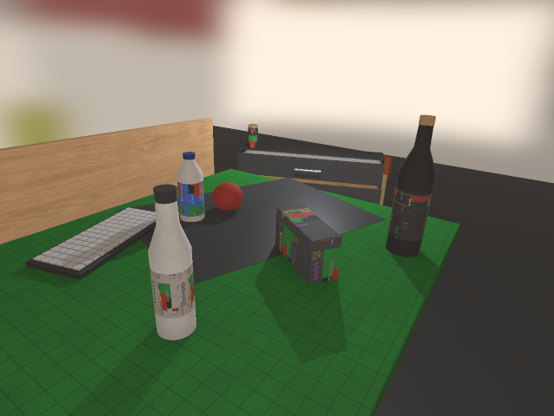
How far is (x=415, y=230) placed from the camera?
775 millimetres

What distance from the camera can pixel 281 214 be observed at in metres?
0.774

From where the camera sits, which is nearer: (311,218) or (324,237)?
(324,237)

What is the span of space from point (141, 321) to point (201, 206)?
397 millimetres

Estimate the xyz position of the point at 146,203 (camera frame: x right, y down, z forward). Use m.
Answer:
(-0.373, -0.014, 1.033)

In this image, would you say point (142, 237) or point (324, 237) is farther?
point (142, 237)

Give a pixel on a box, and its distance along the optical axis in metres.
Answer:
[308,243], 0.664 metres

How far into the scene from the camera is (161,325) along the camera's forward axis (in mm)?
535

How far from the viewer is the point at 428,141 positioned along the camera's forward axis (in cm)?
72.6

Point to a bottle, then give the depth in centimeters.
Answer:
[190, 189], 89.2 centimeters

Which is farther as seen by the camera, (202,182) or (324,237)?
(202,182)

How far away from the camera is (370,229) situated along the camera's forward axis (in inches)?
36.51

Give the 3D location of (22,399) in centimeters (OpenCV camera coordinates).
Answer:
(-31.1, 23.4, 44.0)

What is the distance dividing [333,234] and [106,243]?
48.0 centimetres

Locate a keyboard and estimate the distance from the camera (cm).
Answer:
(95, 244), 76.4 cm

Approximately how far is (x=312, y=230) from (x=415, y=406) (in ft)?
3.641

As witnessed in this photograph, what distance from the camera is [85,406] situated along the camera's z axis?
43.6cm

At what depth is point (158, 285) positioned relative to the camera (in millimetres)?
507

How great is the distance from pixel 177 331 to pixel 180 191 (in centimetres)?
43.8

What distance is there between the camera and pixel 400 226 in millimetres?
783
